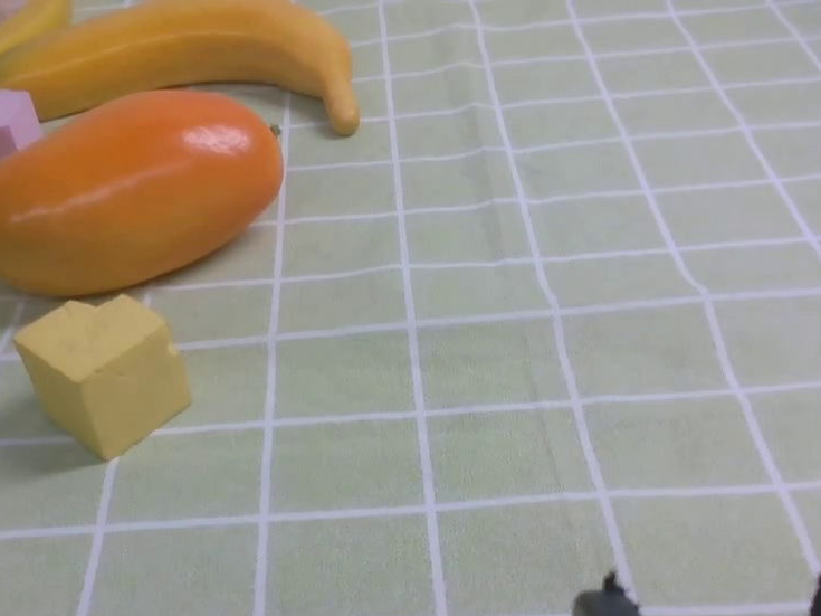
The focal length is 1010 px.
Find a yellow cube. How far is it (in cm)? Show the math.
Pixel: (102, 359)
Endpoints: (68, 302), (145, 437)
Size in pixels = √((145 − 68)² + (437 − 302)²) = 155 px
Actual size ≈ 5.0 cm
Distance from the camera = focal length × actual size ÷ size in pixels = 1010 × 5.0 ÷ 155 = 32.6 cm
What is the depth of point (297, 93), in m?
0.486
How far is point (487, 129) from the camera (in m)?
0.447
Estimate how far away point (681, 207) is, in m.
0.390
